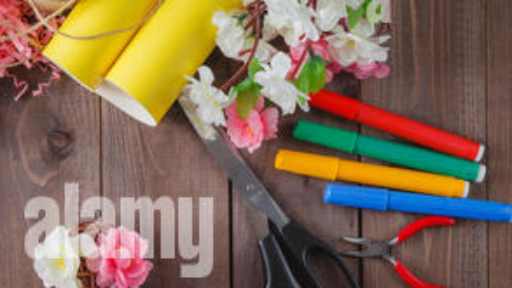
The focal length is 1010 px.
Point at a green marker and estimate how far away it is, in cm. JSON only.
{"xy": [390, 150], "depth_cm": 73.8}
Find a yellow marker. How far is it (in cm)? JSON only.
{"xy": [369, 173], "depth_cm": 73.7}
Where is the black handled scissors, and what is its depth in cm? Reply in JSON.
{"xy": [283, 248], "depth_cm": 73.4}
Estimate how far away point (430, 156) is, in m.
0.737
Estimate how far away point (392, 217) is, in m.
0.747
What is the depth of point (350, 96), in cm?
74.8
